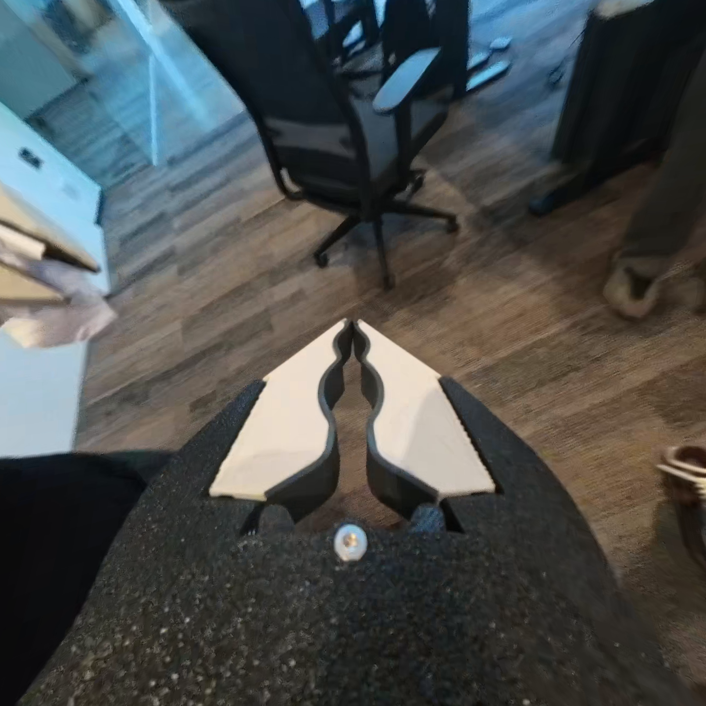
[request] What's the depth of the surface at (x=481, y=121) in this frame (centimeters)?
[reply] 157.7 centimeters
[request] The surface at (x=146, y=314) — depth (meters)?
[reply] 1.771 meters
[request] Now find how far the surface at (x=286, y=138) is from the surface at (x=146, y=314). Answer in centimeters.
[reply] 137.8 centimeters
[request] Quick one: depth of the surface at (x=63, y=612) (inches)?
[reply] 7.2 inches
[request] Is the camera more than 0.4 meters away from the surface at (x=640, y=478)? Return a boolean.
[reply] true
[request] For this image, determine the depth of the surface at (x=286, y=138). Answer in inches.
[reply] 38.4 inches
